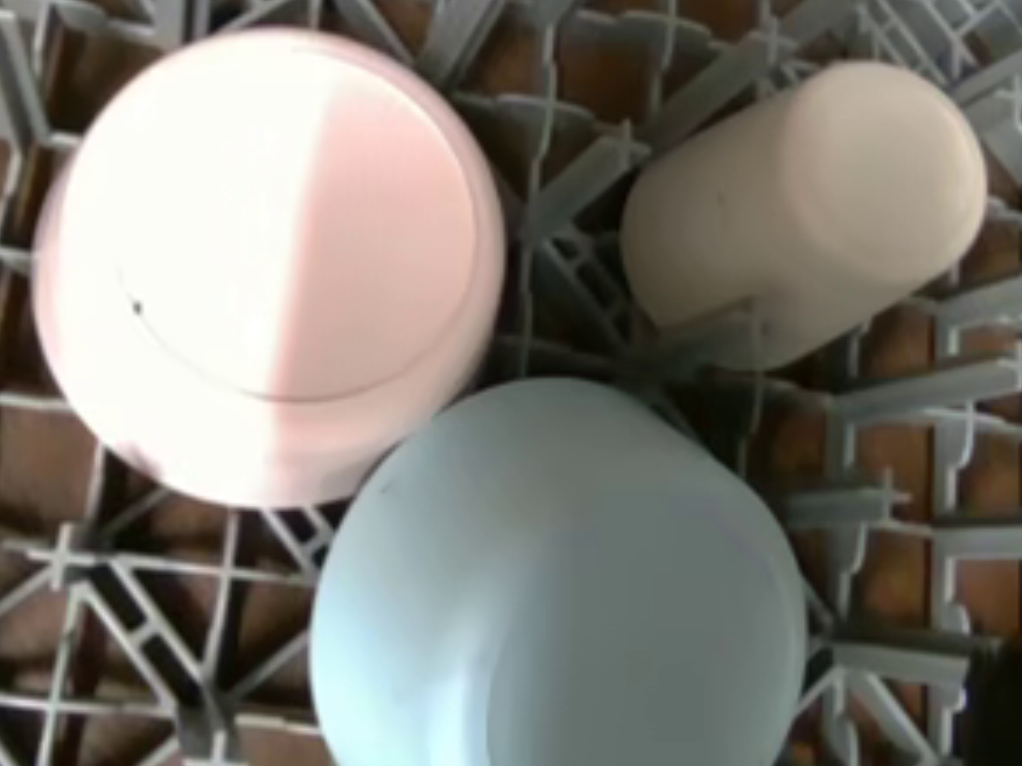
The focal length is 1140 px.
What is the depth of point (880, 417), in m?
0.352
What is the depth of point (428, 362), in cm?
25.4
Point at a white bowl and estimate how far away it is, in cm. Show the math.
Pixel: (264, 264)
Opposite edges: (84, 425), (443, 102)
Apparent size = √((443 − 84)² + (425 − 102)²) = 483 px
True size ≈ 11.2 cm
Distance from the camera = focal length × true size ÷ apparent size = 1140 × 11.2 ÷ 483 = 26.4 cm
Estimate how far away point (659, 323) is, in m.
0.341
